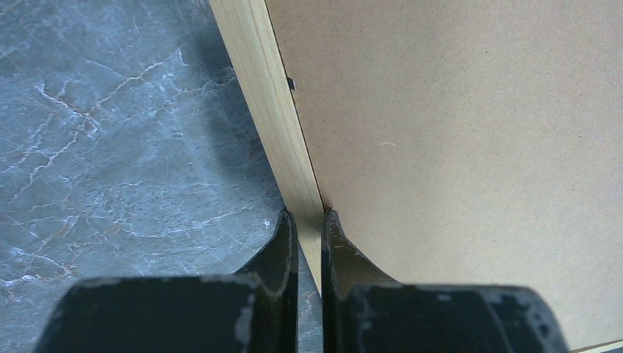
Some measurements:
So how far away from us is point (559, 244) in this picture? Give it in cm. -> about 19.6 centimeters
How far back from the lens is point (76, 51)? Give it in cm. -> about 10.4 centimeters
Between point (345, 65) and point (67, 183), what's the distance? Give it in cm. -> about 12.3 centimeters
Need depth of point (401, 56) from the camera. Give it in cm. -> about 11.7 centimeters
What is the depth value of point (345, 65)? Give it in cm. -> about 11.7 centimeters
